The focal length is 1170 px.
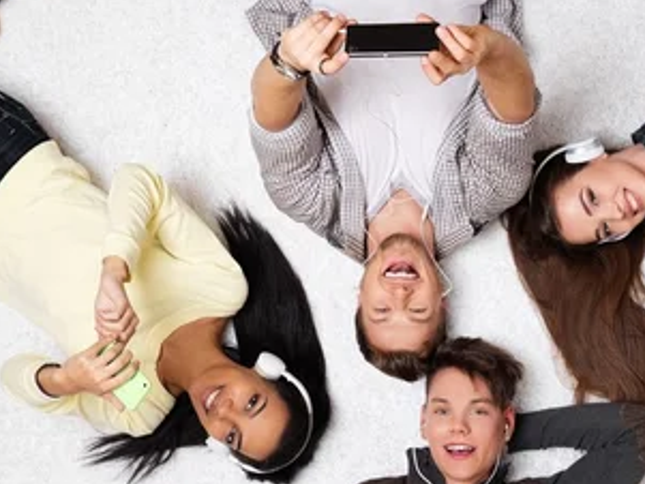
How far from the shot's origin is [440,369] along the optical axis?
2.33 meters

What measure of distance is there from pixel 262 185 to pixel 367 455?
2.08 ft

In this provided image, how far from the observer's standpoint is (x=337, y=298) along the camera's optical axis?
2553mm

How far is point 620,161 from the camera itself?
232cm

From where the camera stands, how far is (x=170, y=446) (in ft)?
8.23

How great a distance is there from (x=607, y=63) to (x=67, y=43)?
3.95 feet

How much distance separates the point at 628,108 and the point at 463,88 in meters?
0.43

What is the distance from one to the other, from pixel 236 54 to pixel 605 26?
2.69 ft

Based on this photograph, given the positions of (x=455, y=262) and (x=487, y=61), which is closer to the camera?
(x=487, y=61)

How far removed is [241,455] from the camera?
7.77ft

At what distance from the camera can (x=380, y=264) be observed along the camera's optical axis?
2.24m

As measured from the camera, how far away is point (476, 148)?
226cm

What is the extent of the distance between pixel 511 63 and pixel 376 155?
38cm

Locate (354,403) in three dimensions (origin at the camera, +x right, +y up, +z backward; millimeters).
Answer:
(70, -350, -2524)

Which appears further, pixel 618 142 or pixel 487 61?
pixel 618 142

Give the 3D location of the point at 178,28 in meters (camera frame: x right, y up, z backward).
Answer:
(-0.32, 0.48, -2.66)

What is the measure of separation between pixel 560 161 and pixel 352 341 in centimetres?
59

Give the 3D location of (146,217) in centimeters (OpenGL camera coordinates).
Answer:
(-34, 5, -232)

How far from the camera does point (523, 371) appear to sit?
250cm

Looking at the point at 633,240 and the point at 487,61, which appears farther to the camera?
the point at 633,240

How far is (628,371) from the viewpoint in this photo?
2.46 meters
